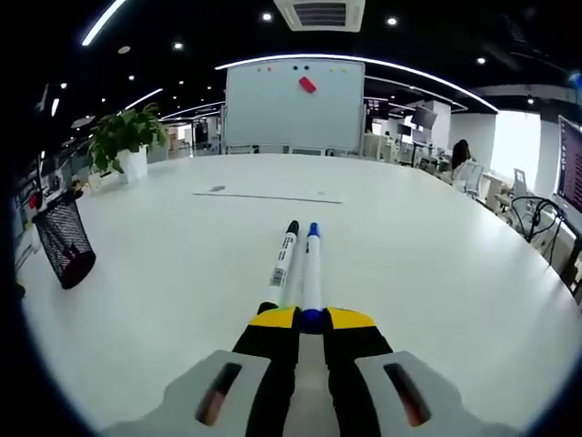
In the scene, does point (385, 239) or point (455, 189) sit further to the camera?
point (455, 189)

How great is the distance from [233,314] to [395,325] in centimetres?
11.6

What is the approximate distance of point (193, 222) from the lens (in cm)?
23.8

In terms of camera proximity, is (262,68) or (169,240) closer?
(169,240)

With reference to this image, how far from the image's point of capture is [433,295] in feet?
0.44

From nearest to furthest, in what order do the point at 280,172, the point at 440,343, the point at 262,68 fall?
the point at 440,343
the point at 280,172
the point at 262,68

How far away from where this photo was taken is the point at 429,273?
16.1cm

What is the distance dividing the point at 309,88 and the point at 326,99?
0.407 ft

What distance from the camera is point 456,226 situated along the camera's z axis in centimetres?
26.1

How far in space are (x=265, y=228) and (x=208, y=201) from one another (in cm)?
14.9

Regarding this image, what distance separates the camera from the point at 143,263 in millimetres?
151

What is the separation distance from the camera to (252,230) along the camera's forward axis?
0.23 meters

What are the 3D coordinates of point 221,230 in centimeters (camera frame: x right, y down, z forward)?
(-10.4, 0.9, 22.4)

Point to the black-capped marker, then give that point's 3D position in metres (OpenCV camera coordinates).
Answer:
(285, 262), at (-0.016, 0.033, 0.158)

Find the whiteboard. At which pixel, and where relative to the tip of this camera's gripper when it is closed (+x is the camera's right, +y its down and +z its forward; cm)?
[295,106], offset (-7.1, -77.0, 89.9)

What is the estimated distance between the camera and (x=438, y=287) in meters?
0.14

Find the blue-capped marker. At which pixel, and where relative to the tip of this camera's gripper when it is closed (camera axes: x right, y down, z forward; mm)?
(312, 273), offset (-6, -17, 15)

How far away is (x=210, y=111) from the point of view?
4.07m

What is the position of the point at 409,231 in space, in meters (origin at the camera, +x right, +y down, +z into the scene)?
(0.145, 0.012, 0.238)

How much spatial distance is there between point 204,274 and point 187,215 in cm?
15.2
